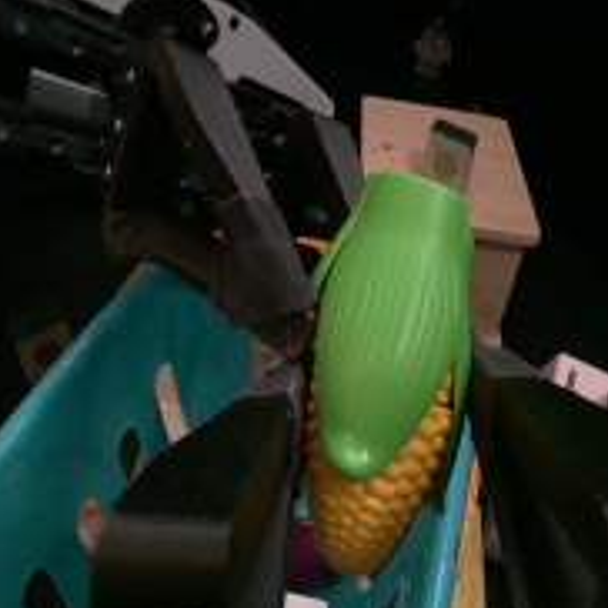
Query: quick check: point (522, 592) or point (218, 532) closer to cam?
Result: Point (218, 532)
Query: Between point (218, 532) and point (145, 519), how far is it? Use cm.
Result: About 1.2 centimeters
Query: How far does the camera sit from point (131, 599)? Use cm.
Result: About 7.3 centimeters
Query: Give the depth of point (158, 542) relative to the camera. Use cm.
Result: About 7.5 centimeters
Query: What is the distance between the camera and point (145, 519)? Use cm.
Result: About 7.9 centimeters
